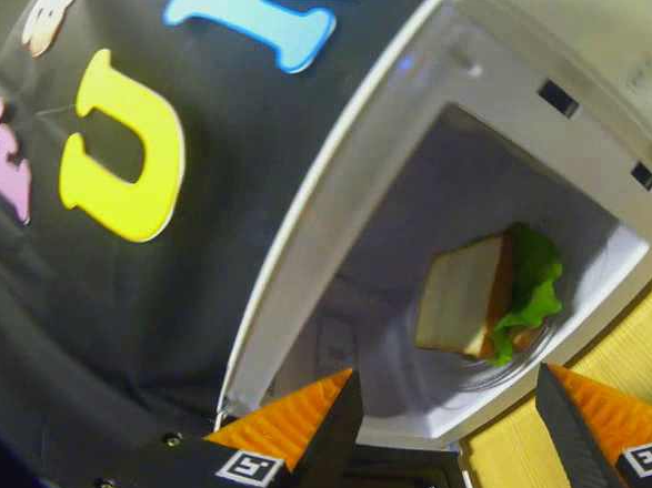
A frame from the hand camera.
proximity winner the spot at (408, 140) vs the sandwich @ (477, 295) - The spot at (408, 140)
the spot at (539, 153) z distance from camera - 5.0 in
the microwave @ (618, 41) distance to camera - 2.8 in
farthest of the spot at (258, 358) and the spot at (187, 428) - The spot at (187, 428)
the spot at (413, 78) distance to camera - 4.5 in
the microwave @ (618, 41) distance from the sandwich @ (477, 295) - 9.2 in
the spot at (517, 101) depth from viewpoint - 4.5 in
